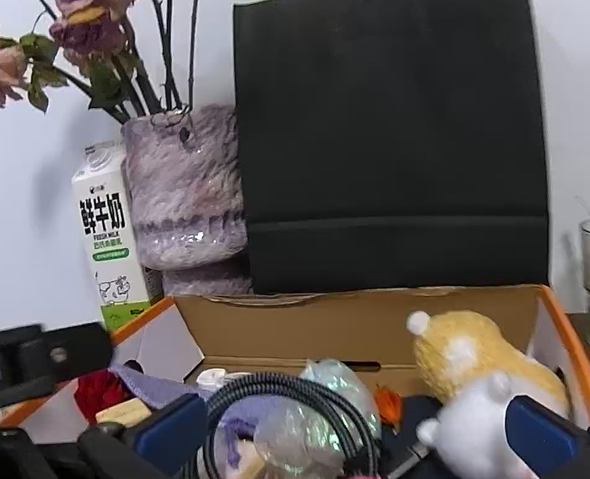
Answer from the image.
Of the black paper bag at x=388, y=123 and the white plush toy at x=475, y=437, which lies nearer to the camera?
white plush toy
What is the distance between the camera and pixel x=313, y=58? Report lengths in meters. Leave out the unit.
0.361
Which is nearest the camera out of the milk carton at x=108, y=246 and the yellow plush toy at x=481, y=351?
yellow plush toy
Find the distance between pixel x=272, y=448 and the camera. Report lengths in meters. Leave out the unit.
0.216
